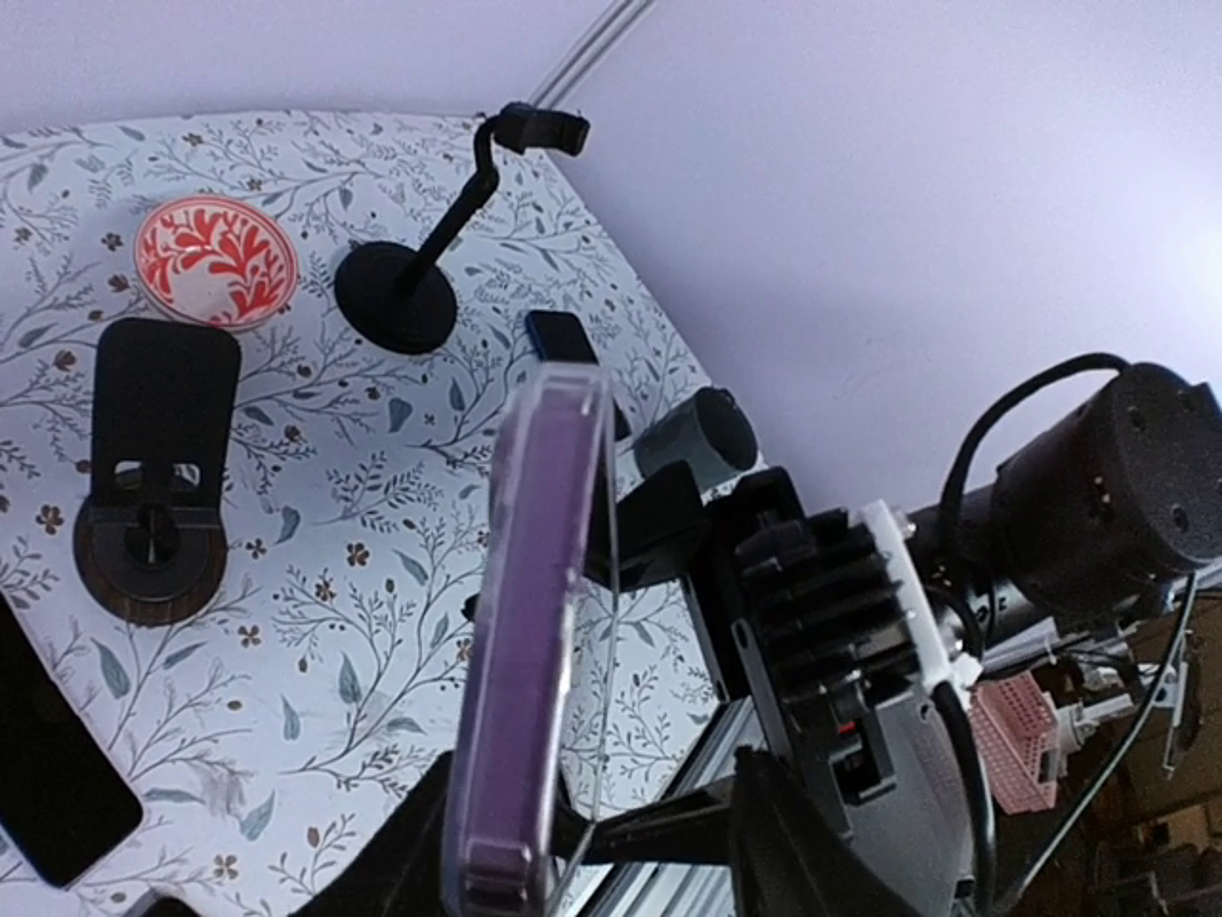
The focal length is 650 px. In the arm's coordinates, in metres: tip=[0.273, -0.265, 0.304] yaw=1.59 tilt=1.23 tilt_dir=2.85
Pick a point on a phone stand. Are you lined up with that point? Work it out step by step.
Phone stand: at (149, 545)
Spot straight below the gripper: (241, 812)
Error right in the image: about -0.088 m
Error up in the image: about 0.124 m
Image right, in the arm's axes = (cos(yaw), sin(yaw)) = (cos(1.59), sin(1.59)) = (-0.019, 1.000)
Image up, in the arm's axes = (-sin(yaw), cos(yaw)) = (-1.000, -0.019)
Move = error right * image right + error up * image up = -0.088 * (-0.019, 1.000) + 0.124 * (-1.000, -0.019) = (-0.122, -0.090) m
New position = tip + move = (0.273, -0.265) + (-0.122, -0.090) = (0.151, -0.355) m
Distance to move = sqrt((-0.122)^2 + (-0.090)^2) = 0.152 m
Lined up (within 0.02 m)? 0.152 >= 0.02, so no
